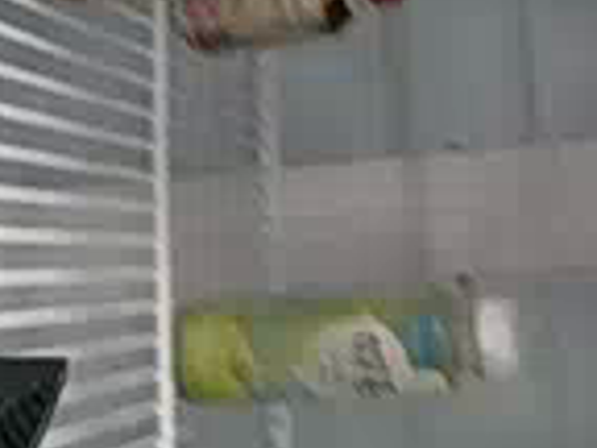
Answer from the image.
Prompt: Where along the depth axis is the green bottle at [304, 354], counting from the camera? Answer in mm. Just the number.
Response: 460

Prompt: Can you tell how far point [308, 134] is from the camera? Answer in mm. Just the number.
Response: 665

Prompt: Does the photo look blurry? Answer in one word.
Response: Yes

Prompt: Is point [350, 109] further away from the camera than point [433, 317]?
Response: Yes

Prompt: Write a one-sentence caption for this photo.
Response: A bottle with green and yellow coloring appears sideways next to a row of wire bars.

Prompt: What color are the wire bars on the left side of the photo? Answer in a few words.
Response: White

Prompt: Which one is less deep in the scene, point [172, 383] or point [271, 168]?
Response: point [172, 383]

